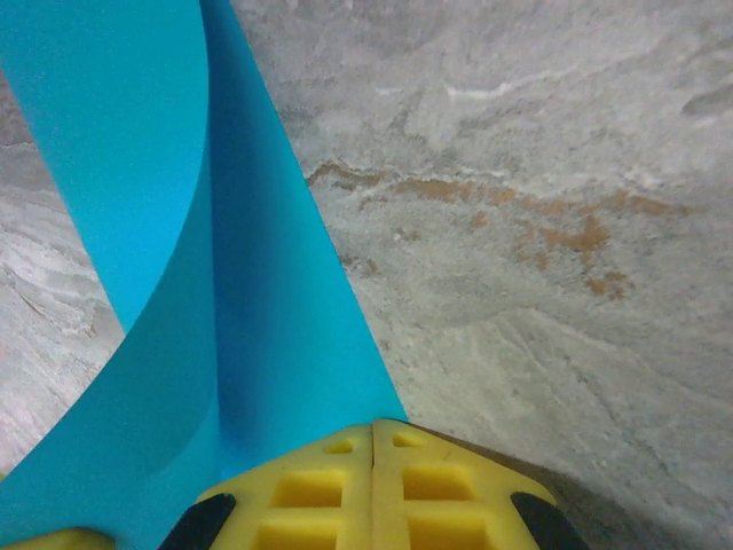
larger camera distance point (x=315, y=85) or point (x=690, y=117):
Point (x=315, y=85).
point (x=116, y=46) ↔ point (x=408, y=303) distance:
9cm.
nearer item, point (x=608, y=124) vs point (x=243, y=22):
Point (x=608, y=124).
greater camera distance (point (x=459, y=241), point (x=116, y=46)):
Point (x=116, y=46).
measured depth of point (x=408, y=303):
8cm.
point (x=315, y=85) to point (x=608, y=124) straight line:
5cm.
